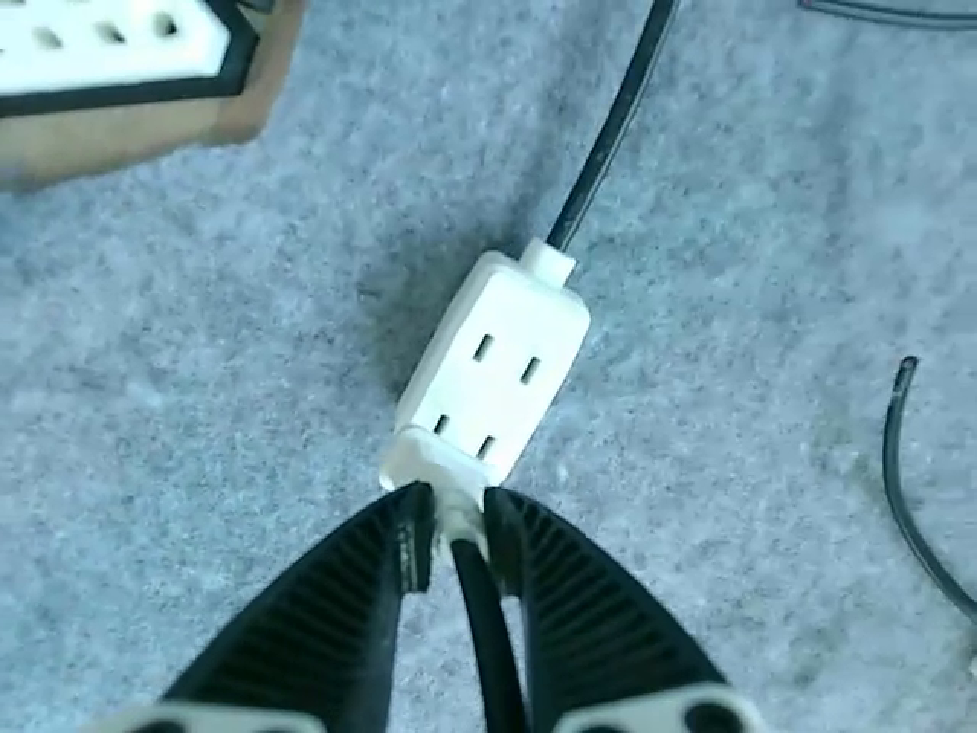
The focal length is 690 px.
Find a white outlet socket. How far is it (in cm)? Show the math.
Position in the image: (492, 374)
Endpoints: (452, 445), (555, 250)
Size in the image = √((555 − 452)² + (445 − 250)²) = 221 px
Real size ≈ 4.8 cm
Depth = focal length × real size / size in the image = 690 × 4.8 / 221 = 15.0 cm
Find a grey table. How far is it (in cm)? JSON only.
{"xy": [764, 458], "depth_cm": 19.0}
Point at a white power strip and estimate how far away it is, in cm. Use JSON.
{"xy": [92, 43], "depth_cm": 12.0}
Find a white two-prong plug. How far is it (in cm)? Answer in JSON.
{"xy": [435, 464], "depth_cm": 14.5}
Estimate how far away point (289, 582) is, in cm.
9.6
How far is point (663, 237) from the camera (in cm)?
16.1
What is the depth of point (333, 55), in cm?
13.7
